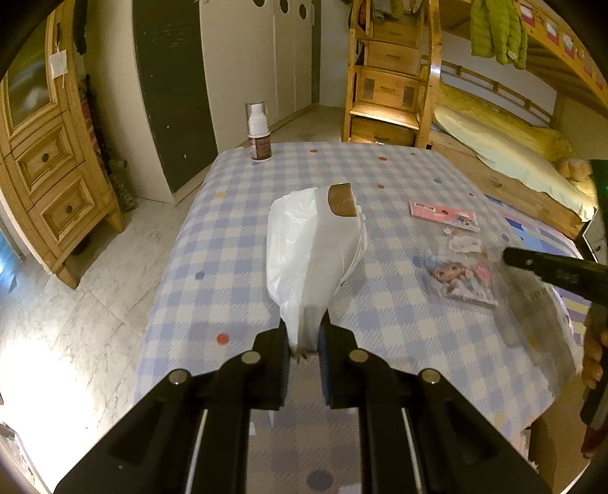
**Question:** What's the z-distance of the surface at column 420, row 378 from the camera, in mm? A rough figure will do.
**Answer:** about 61 mm

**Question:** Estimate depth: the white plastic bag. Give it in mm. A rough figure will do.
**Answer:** about 116 mm

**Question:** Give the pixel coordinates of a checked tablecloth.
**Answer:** column 228, row 243

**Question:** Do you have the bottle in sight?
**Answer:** yes

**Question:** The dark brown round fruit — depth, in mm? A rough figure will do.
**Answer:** I can't spot any dark brown round fruit.

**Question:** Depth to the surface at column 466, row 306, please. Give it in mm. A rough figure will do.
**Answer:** about 163 mm

